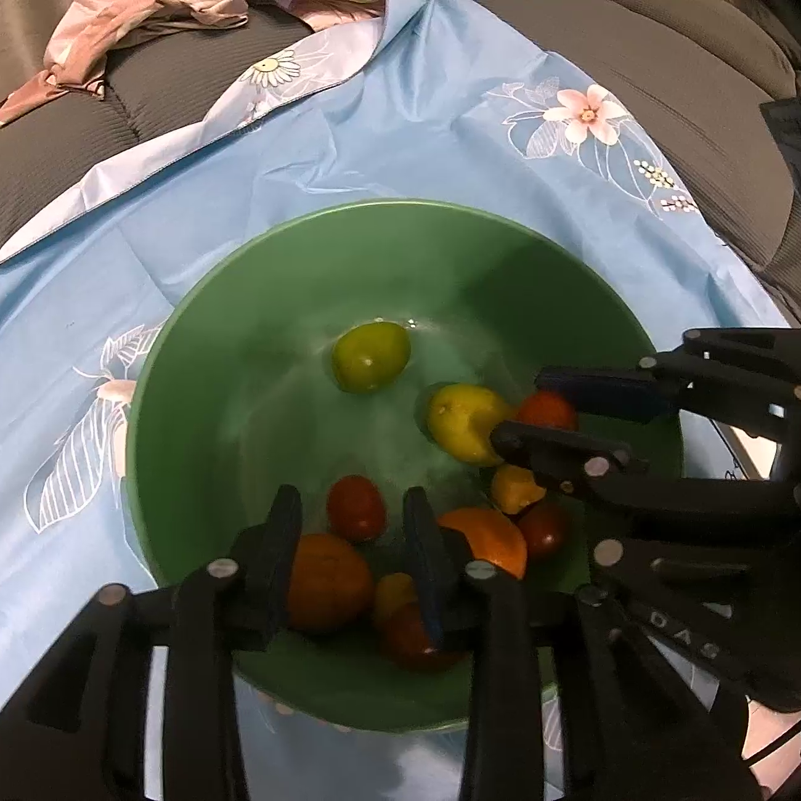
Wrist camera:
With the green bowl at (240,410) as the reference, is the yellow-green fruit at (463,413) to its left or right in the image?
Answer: right
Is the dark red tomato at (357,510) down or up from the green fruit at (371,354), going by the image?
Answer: down
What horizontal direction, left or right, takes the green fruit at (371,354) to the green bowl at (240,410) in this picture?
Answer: left
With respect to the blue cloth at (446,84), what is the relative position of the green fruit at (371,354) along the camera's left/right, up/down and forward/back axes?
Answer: 115 millimetres to the left / 410 millimetres down / 185 millimetres back
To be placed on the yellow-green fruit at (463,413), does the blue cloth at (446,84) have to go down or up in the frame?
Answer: down
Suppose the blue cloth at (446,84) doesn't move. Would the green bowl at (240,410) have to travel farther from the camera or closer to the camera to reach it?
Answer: farther
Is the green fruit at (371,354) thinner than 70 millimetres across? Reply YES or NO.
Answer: YES
